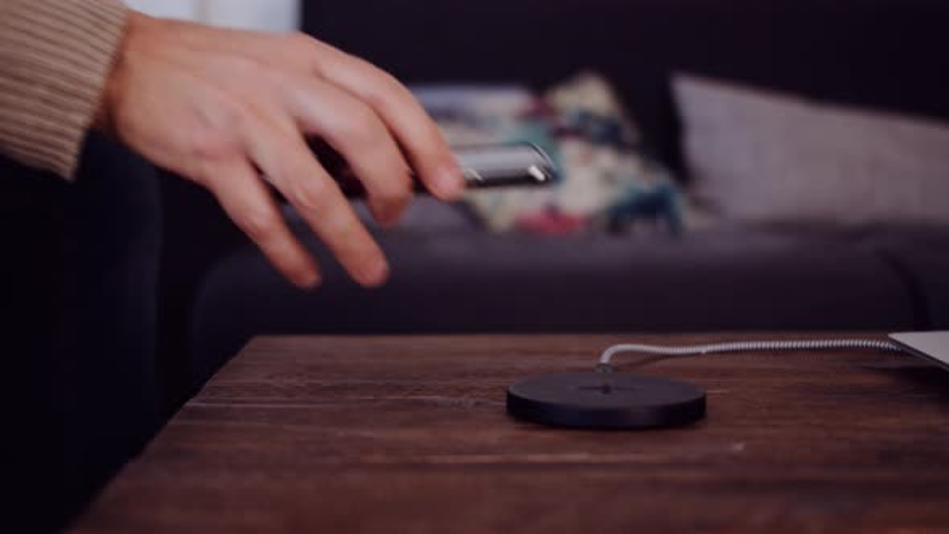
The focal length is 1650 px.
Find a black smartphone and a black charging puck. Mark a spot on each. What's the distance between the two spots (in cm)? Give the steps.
Black smartphone: pixel (472, 168), depth ≈ 81.6 cm
Black charging puck: pixel (605, 401), depth ≈ 79.0 cm
Gap across the image ≈ 13.0 cm
Depth gap = 81.6 − 79.0 = 2.6 cm
Distance = √(gap across the image² + depth gap²) = √(13.0² + 2.6²) = 13.3 cm
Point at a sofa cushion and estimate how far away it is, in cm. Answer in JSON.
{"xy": [560, 288], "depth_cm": 157.1}
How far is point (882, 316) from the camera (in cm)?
156.8
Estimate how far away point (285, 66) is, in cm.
76.9
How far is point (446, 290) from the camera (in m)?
1.562
